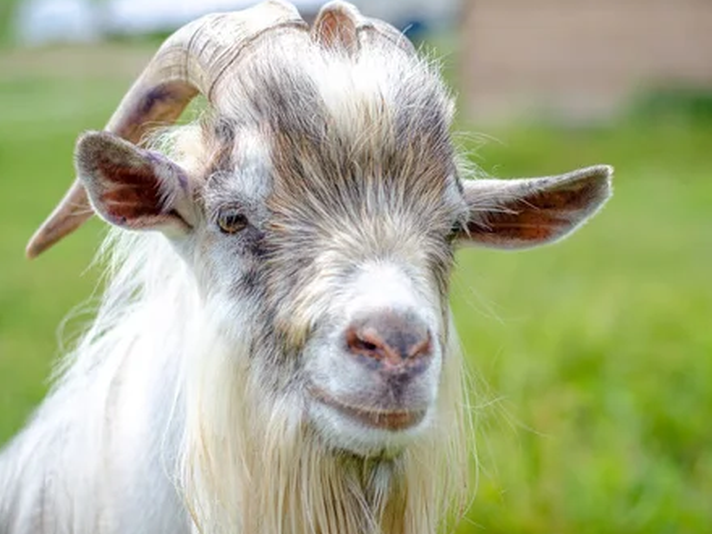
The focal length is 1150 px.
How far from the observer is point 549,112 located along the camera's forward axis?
16.5 meters

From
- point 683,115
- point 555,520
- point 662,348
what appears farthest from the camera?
point 683,115

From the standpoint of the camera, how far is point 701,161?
14.1 m

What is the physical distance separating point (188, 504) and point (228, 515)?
0.34ft

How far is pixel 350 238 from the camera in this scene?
8.31 feet

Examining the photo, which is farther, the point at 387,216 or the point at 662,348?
the point at 662,348

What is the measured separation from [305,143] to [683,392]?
3.60m

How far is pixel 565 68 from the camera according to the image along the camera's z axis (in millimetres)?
17140

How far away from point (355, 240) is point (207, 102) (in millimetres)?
607

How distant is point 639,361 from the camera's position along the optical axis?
620 cm

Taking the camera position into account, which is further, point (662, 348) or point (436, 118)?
point (662, 348)

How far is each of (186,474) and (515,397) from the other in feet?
9.83

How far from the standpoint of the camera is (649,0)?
1678cm

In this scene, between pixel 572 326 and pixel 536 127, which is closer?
pixel 572 326

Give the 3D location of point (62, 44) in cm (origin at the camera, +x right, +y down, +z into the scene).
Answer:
(-491, -372, 1920)

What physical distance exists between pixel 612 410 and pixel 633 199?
6.71 m

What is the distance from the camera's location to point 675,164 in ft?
45.2

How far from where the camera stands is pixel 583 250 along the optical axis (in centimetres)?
964

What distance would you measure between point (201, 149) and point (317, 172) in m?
0.36

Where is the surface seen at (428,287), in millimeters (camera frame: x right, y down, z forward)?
(158, 44, 2521)

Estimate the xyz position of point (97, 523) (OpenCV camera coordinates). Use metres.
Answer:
(-0.64, 0.64, 2.89)

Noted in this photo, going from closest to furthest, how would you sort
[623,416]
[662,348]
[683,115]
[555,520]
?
[555,520]
[623,416]
[662,348]
[683,115]

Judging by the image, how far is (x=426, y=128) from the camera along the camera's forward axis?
2.72m
